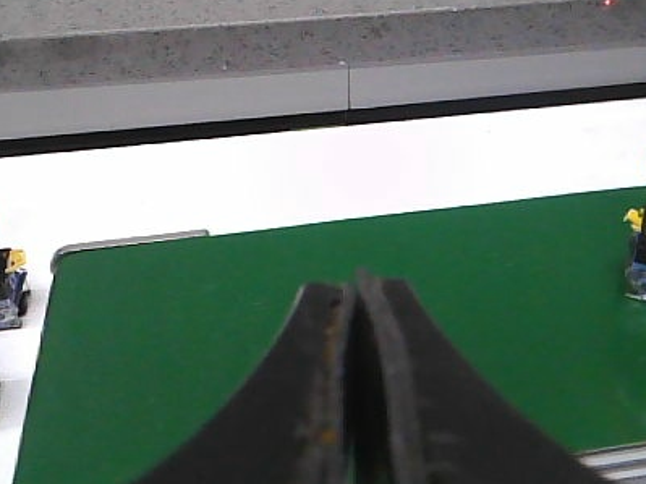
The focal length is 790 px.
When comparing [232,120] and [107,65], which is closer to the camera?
[107,65]

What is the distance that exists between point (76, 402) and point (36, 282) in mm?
167

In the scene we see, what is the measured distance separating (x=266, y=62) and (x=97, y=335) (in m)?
0.254

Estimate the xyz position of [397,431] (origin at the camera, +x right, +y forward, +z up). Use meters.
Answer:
(0.007, 0.080, -0.018)

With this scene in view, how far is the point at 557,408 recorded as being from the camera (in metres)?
0.337

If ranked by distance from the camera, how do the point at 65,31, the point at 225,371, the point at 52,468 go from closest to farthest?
the point at 52,468
the point at 225,371
the point at 65,31

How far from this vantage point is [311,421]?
0.258 feet

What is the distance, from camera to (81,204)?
546 millimetres

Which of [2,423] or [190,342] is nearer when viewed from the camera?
[190,342]

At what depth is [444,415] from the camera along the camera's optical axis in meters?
0.080

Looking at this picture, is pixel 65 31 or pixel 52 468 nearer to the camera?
pixel 52 468

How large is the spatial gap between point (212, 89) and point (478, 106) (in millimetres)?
206

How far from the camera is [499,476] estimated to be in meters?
0.069

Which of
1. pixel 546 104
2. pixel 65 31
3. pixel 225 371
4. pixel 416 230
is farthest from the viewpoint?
pixel 546 104

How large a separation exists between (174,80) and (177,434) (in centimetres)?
29.7

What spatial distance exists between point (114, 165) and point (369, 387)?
497 millimetres

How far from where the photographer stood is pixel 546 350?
359mm

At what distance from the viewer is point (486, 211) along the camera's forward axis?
424 millimetres

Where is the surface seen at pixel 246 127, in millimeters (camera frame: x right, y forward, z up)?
(-58, 602, 88)

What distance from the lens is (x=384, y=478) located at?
0.107 metres

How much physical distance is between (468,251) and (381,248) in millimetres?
44

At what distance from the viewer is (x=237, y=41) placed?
539mm

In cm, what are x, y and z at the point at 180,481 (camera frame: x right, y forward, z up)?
(-1.1, 6.8, -1.9)
